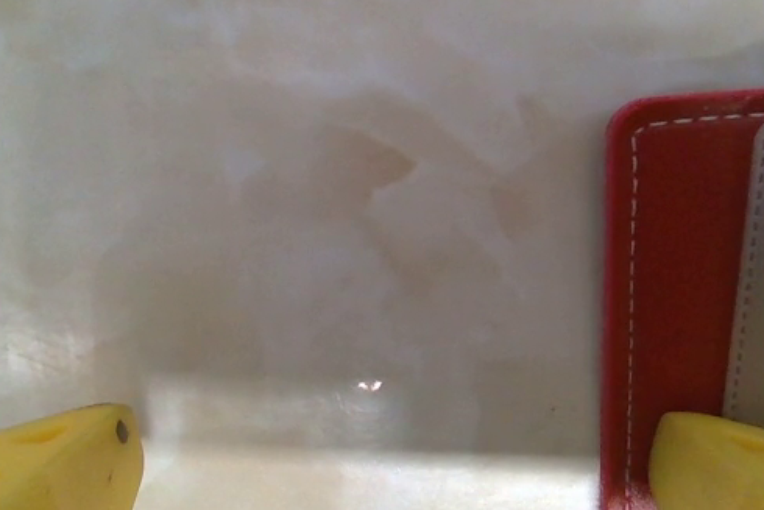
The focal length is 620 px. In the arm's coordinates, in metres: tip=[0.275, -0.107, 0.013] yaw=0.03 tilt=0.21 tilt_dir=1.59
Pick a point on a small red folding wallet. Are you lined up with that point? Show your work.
Small red folding wallet: pixel (683, 152)
Going straight down, the gripper lands at: (395, 426)
Error right in the picture ≈ 0.038 m
Error up in the picture ≈ 0.045 m
Picture right, in the arm's axes = (cos(yaw), sin(yaw)) = (cos(0.03), sin(0.03)) = (1.000, 0.030)
Picture up, in the arm's axes = (-sin(yaw), cos(yaw)) = (-0.030, 1.000)
Move = error right × picture right + error up × picture up = 0.038 × (1.000, 0.030) + 0.045 × (-0.030, 1.000) = (0.037, 0.046) m
Target = tip + move = (0.275, -0.107) + (0.037, 0.046) = (0.312, -0.061) m
Distance to move = √(0.037² + 0.046²) = 0.059 m
Lined up (within 0.02 m)? 0.059 ≥ 0.02, so no
